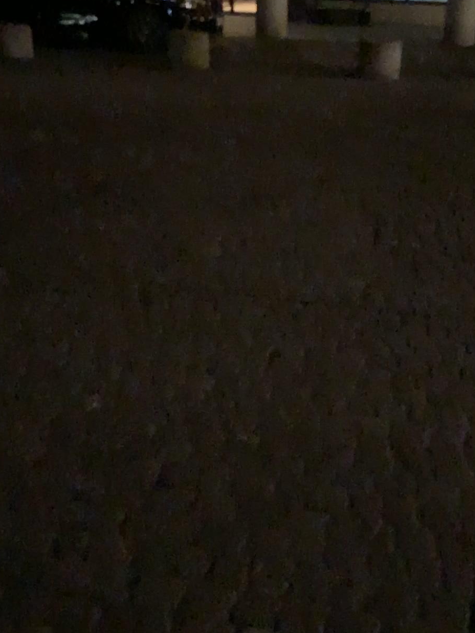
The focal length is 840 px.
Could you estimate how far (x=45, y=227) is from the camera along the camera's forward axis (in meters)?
4.10

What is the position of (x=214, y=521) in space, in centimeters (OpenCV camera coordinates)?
(-6, 48, 197)

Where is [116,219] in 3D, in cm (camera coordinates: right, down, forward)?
(-60, -48, 425)

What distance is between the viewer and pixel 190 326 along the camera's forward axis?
119 inches

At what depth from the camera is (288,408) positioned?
248 cm

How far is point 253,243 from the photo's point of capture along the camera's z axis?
3.92 meters

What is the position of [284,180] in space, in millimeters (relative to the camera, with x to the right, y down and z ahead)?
(280, -799, 4999)

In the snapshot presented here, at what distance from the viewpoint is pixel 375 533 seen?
193 centimetres

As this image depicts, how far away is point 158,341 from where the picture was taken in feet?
9.51

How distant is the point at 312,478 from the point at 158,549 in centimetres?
46

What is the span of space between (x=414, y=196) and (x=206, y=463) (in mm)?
2966

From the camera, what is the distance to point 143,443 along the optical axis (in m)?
2.29

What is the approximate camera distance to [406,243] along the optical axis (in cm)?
398

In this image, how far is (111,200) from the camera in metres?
4.58

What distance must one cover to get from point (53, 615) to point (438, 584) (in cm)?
81

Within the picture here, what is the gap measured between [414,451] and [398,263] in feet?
5.21
